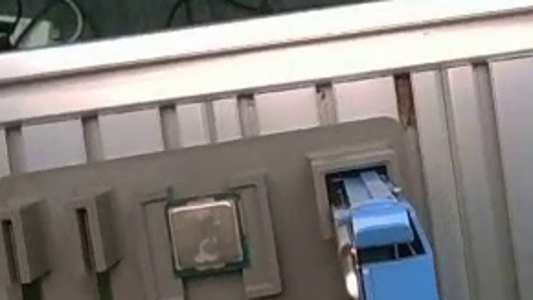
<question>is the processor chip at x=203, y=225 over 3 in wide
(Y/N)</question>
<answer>N</answer>
